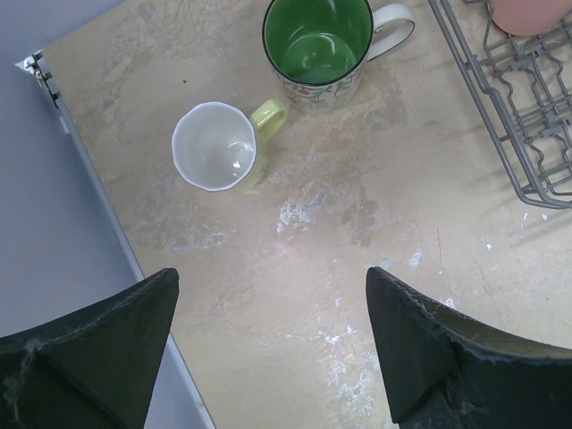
am I lined up on the mug at (318, 42) to within 1.2 inches
Write 1 for yes and 0 for no.
=> 0
Would a 6 inches advance of the TCP along its approach vector fall short of the mug at (318, 42)? Write 1 for yes and 0 for no.
=> 1
